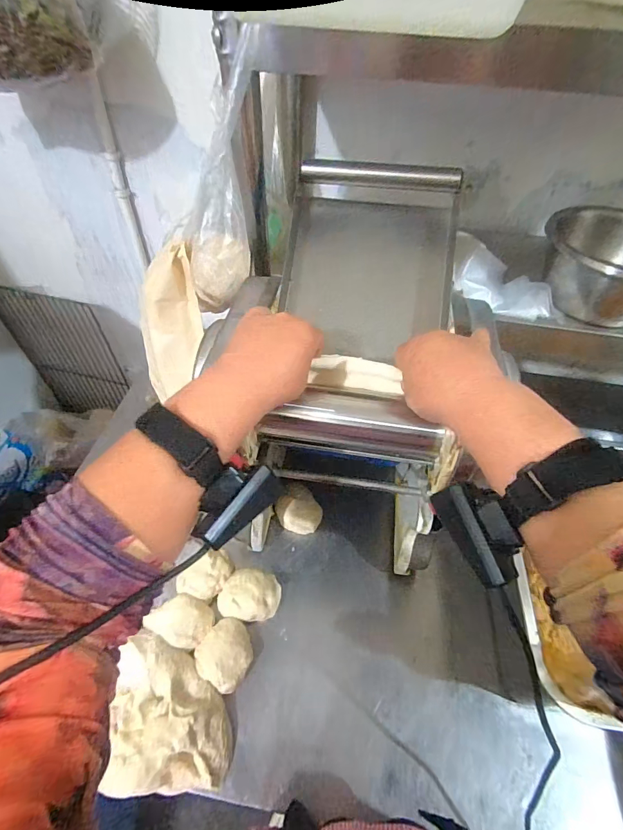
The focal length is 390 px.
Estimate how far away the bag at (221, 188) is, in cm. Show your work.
Edges: (240, 31), (230, 302)
True size ≈ 28.6 cm
Size in the image = √((240 − 230)² + (302 − 31)²) = 271 px
Depth = focal length × true size ÷ size in the image = 390 × 28.6 ÷ 271 = 41.2 cm
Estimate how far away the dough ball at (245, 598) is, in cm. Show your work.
Edges: (216, 597), (281, 597)
True size ≈ 9.2 cm
Size in the image = 281 − 216 = 65 px
Depth = focal length × true size ÷ size in the image = 390 × 9.2 ÷ 65 = 55.2 cm
